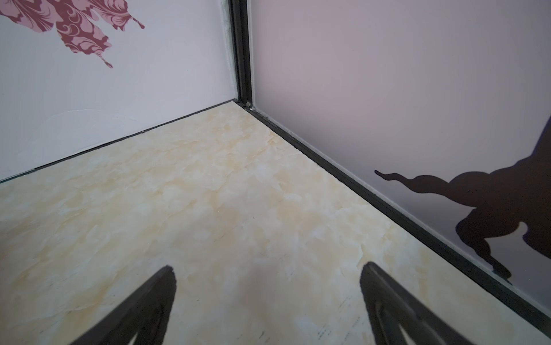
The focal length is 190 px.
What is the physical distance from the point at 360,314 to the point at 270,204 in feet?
0.47

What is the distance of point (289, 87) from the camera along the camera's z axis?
0.40m

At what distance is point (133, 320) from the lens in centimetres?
6.7

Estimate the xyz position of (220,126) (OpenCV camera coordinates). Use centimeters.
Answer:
(-10.0, -7.5, 40.8)

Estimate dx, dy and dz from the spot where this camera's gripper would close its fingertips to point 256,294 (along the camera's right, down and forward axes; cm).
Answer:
(-1.0, 7.2, 9.9)

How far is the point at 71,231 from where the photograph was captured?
244mm

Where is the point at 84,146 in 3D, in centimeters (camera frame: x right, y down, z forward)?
(-36.4, -3.2, 38.2)

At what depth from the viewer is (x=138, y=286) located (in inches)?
7.87

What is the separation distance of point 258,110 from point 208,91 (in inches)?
5.31

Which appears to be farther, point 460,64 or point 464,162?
point 464,162

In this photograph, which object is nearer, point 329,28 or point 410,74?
point 410,74

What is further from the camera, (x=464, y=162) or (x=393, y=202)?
(x=393, y=202)

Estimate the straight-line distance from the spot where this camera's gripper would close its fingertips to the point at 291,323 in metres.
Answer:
0.12

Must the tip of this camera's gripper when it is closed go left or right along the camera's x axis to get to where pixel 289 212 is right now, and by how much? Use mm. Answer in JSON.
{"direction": "right", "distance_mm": 29}

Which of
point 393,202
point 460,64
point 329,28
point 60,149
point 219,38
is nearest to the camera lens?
point 460,64

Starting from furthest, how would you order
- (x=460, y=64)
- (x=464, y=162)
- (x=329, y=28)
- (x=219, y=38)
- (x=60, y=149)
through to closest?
1. (x=219, y=38)
2. (x=60, y=149)
3. (x=329, y=28)
4. (x=464, y=162)
5. (x=460, y=64)

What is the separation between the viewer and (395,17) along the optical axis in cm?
22.0

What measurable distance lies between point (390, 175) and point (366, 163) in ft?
0.13

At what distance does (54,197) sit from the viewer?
283 millimetres

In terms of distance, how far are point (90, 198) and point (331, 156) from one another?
401 mm

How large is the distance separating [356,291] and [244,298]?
113 millimetres

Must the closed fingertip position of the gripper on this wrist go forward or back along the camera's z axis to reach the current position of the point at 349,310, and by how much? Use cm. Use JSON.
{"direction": "forward", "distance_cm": 8.9}

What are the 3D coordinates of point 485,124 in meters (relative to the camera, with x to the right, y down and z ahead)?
(0.226, -0.038, 0.199)

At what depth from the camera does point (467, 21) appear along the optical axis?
0.593 feet

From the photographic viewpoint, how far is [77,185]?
299 millimetres

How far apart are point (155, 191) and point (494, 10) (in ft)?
1.37

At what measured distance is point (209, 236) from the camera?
0.778 feet
